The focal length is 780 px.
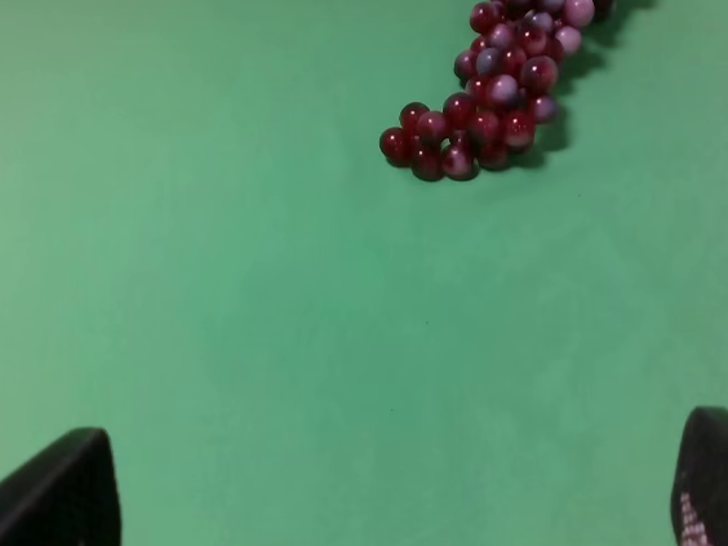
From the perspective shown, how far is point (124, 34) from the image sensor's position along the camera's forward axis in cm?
53.9

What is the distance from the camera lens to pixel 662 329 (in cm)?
38.2

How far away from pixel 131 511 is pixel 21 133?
261 millimetres

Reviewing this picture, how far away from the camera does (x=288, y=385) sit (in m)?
0.37

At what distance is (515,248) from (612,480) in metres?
0.13

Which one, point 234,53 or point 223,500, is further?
point 234,53

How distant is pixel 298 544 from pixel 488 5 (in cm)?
32.8

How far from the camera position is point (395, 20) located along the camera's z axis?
0.55 metres

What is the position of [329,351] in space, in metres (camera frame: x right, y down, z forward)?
(-0.017, 0.038, 0.378)

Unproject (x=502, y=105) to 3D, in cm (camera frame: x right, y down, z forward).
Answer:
(7.7, -9.3, 44.0)

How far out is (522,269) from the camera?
1.338 feet

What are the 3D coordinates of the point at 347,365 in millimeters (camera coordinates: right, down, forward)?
(-8, 44, 372)

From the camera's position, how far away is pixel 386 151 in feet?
1.45

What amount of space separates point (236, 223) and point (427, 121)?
0.12 meters

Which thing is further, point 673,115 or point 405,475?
point 673,115

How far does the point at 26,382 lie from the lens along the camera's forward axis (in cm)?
37.1

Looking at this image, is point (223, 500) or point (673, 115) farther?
point (673, 115)

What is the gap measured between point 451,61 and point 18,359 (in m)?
0.32

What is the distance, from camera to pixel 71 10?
55.5cm

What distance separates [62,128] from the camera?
1.577 ft

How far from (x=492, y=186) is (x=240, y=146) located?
0.15 metres
